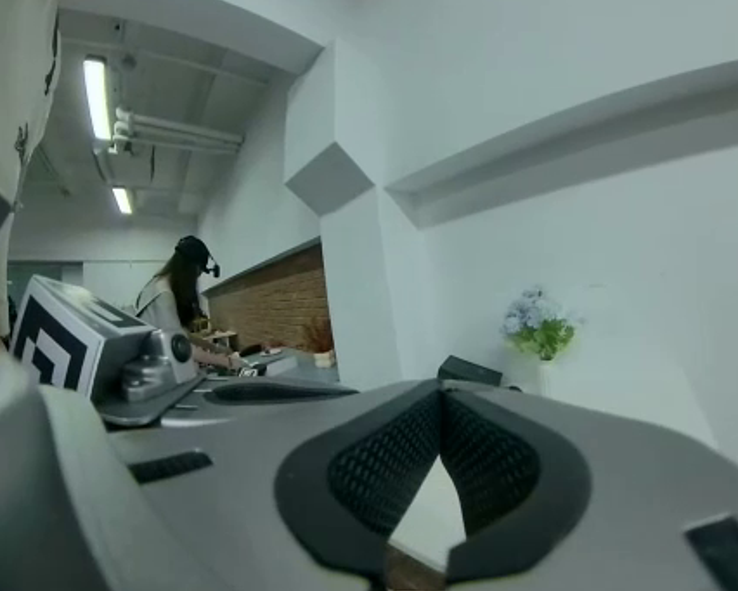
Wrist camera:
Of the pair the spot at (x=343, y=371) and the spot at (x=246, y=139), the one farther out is the spot at (x=246, y=139).
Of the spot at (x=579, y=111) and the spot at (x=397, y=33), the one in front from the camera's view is the spot at (x=579, y=111).
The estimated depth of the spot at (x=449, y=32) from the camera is fifty-five centimetres.
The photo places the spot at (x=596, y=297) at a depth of fifty-one centimetres.
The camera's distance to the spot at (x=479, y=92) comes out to fifty-two centimetres.
